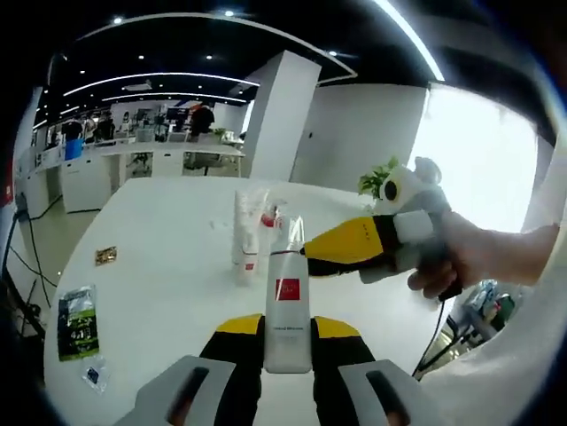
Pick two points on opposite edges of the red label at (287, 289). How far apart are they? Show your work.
Physical size: about 1.4 cm
Opposite edges: (275, 289), (299, 289)
Size in the image = 299 - 275 = 24 px
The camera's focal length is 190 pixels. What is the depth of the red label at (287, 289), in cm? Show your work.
Depth = focal length * physical size / size in the image = 190 * 1.4 / 24 = 11.1 cm
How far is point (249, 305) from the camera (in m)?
0.32
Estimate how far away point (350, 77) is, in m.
2.25
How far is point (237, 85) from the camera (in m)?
4.30
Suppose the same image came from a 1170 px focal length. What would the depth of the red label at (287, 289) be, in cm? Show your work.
Depth = focal length * physical size / size in the image = 1170 * 1.4 / 24 = 68.2 cm
